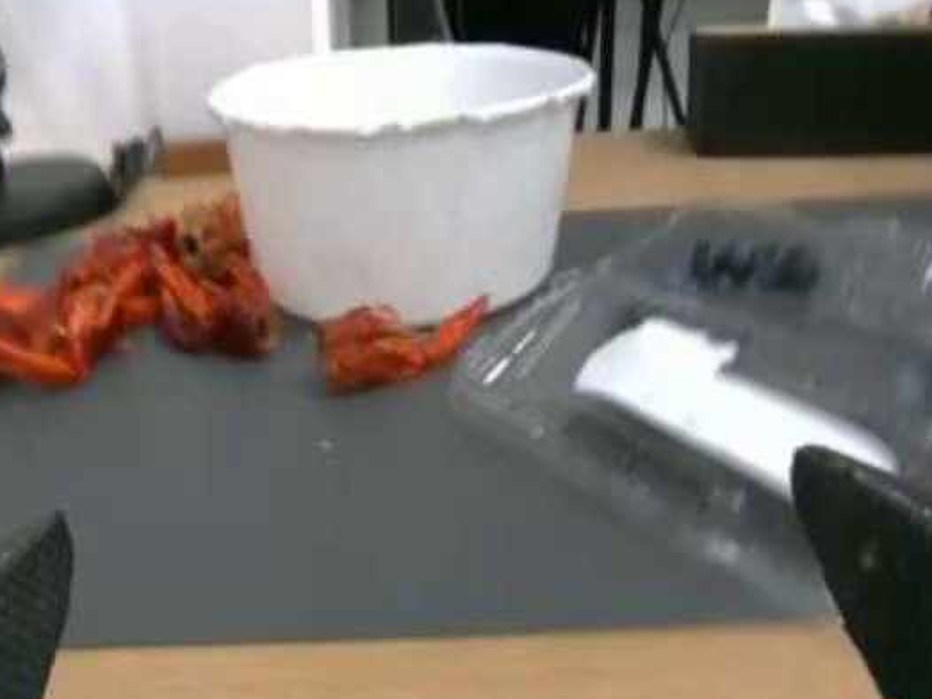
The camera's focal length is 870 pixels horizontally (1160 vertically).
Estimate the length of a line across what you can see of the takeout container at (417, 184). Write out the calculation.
Real size ~ 18.0 cm
Edges: (237, 184), (564, 184)
Apparent size = 564 - 237 = 327 px
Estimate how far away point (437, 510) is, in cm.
33.9
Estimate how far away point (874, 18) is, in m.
0.704
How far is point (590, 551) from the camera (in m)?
0.313
